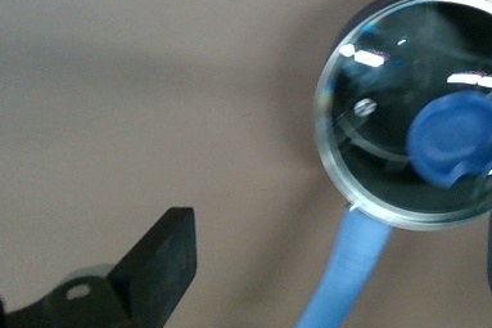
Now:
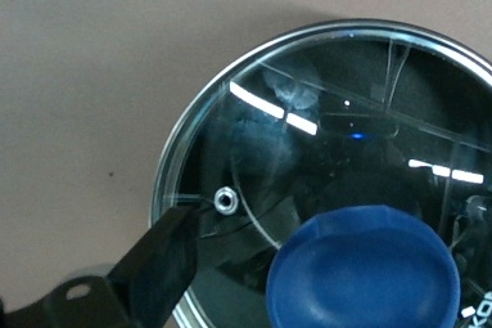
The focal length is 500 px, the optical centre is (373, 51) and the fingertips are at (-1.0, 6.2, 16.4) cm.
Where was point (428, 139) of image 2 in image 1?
[465, 58]
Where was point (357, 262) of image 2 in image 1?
[453, 123]
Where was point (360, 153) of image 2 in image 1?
[432, 73]
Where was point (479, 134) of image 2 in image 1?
out of view
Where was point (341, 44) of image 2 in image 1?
[411, 7]
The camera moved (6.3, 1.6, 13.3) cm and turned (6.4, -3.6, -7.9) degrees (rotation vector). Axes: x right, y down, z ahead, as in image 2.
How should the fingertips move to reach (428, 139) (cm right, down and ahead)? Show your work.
In image 1: (465, 58)
Lens distortion: small
Corrected for the turn = (465, 58) rotated by (-6.4, 3.6, 7.9) degrees = (493, 130)
Disparity in x = 493 - 428 = 65 px
Pixels from centre = 493 - 373 = 120 px
Depth = (focal length · move right - pixels from centre · move ahead) / disparity = (500 · 6.3 - 120 · 13.3) / 65 = (3150 - 1596) / 65 = 1554 / 65 = 23.9 cm
Right of the camera = (x - centre x) · depth / focal length = (428 - 373) · 23.9 / 500 = 2.6 cm
Down from the camera = (y - centre y) · depth / focal length = (139 - 51) · 23.9 / 500 = 4.2 cm
From the fingertips = (right, down, depth) - fingertips = (2.6, 4.2, 23.9) - (-1.0, 6.2, 16.4) = (3.6, -2.0, 7.5) cm
Between the fingers? no
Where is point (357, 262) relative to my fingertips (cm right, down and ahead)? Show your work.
In image 1: (453, 123)
Lens distortion: small
Corrected for the turn = (453, 123) rotated by (-6.4, 3.6, 7.9) degrees = (473, 195)
Disparity in x = 473 - 357 = 116 px
Pixels from centre = 473 - 373 = 100 px
Depth = (focal length · move right - pixels from centre · move ahead) / disparity = (500 · 6.3 - 100 · 13.3) / 116 = (3150 - 1330) / 116 = 1820 / 116 = 15.7 cm
Right of the camera = (x - centre x) · depth / focal length = (357 - 373) · 15.7 / 500 = -0.5 cm
Down from the camera = (y - centre y) · depth / focal length = (262 - 51) · 15.7 / 500 = 6.6 cm
From the fingertips = (right, down, depth) - fingertips = (-0.5, 6.6, 15.7) - (-1.0, 6.2, 16.4) = (0.5, 0.4, -0.7) cm
Between the fingers? yes
